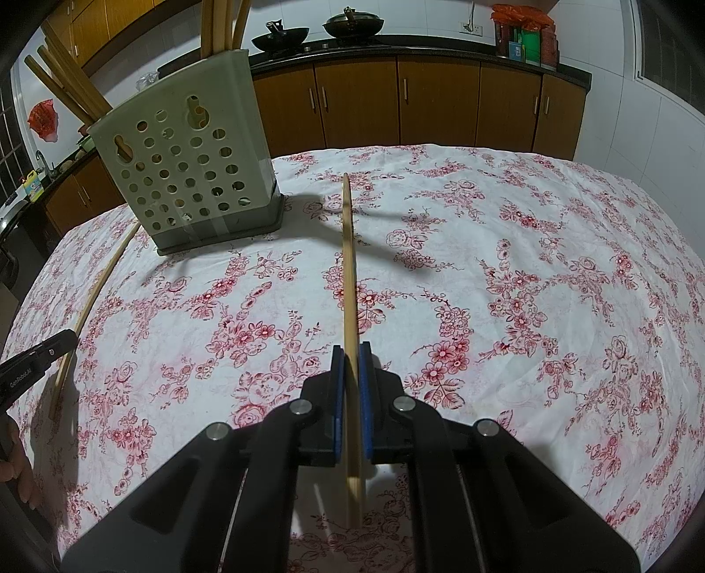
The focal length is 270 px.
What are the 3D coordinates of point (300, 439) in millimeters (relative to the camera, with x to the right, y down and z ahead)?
(-13, 40, 63)

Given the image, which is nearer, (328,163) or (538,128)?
(328,163)

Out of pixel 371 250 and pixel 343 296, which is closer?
pixel 343 296

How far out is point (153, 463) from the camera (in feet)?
0.314

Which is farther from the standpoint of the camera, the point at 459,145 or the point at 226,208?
the point at 459,145

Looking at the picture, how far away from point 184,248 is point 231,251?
0.186 ft

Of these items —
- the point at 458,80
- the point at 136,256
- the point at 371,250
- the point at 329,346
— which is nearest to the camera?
the point at 329,346

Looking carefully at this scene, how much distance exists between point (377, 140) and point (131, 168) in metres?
1.313

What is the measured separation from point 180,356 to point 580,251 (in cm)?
31.0

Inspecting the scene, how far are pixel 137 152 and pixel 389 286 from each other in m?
0.207

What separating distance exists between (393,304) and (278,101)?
1336 mm

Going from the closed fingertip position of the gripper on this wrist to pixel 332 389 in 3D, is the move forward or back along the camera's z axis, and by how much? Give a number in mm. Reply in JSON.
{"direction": "back", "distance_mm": 46}

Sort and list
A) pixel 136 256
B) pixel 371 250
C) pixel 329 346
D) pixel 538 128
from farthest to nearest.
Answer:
pixel 538 128 > pixel 136 256 > pixel 371 250 > pixel 329 346

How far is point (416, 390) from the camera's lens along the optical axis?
4.69 inches

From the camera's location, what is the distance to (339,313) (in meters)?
0.153

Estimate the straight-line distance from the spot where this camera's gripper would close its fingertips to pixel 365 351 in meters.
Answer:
0.024

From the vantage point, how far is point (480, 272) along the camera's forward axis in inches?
6.40

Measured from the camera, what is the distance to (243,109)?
0.136m

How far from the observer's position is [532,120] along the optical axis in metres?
1.031

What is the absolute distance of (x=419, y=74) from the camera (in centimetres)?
95.0

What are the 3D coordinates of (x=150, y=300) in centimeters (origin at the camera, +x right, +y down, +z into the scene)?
(-16.2, 1.1, 17.5)

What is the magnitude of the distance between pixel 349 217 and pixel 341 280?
64mm

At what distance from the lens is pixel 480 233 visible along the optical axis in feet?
0.617

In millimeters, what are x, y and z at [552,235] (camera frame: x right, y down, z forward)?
(173, -45, 182)

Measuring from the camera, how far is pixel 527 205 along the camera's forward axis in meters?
0.212

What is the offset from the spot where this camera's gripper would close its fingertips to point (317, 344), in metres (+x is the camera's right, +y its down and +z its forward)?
(-0.019, -0.006, 0.012)

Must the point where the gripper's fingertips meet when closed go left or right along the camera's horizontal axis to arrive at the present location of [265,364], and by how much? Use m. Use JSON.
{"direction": "left", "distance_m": 0.046}
